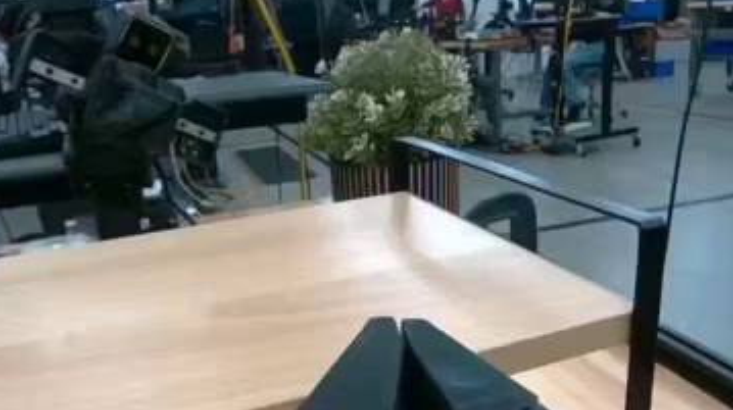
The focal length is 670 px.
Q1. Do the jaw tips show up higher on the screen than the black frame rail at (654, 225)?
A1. no

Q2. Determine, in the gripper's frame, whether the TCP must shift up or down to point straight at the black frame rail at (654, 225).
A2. down

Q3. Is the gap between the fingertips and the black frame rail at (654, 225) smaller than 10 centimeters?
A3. no

